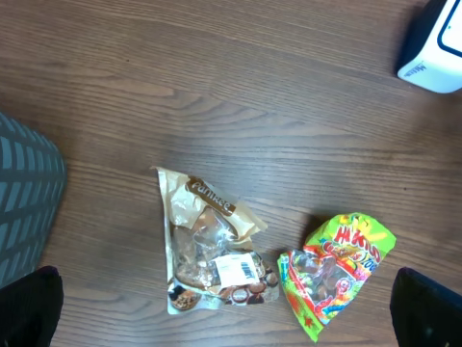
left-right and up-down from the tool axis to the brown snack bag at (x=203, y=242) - Left: 0.024 metres, down: 0.177 metres.
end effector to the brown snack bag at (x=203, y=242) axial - 0.244 metres.
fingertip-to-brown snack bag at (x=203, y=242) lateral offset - Left: 0.024 metres.
